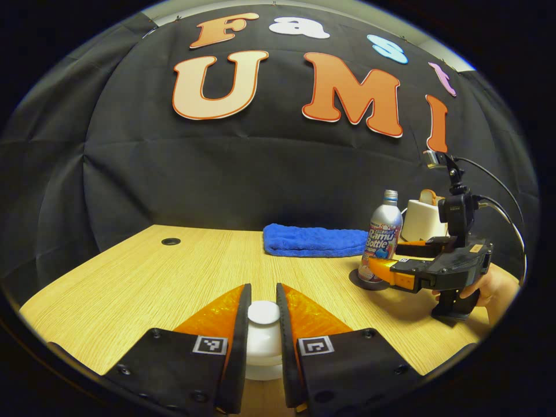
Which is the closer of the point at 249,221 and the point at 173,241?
the point at 173,241

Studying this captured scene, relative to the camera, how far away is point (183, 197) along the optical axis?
56.0 cm

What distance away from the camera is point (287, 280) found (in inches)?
13.62

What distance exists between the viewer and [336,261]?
43.3 centimetres

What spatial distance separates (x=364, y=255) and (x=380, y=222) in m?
0.083

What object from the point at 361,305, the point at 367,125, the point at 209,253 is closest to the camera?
the point at 361,305

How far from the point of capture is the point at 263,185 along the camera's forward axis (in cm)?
57.3

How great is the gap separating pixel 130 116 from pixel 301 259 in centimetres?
77.0

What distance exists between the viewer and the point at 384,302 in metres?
0.253

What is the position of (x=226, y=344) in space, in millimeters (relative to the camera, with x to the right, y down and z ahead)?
(-22, 72, 62)

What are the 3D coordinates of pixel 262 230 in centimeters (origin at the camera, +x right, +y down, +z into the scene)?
(-5.5, 8.5, 63.6)

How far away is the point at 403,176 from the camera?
54.8cm

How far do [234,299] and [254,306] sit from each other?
0.017 m

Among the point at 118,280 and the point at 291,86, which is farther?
the point at 291,86

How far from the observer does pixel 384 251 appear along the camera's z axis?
0.294m

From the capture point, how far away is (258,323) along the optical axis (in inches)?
3.69

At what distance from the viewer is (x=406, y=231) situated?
55.3cm

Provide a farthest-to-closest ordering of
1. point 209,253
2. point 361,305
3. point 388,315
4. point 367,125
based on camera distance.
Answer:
point 367,125 → point 209,253 → point 361,305 → point 388,315

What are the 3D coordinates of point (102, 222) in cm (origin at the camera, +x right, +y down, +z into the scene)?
(-64.8, 5.5, 45.5)

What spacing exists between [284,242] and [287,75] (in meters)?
0.583

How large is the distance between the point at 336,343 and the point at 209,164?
1.902ft

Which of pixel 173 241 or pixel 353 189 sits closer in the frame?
pixel 173 241

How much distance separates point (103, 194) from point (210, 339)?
28.10 inches
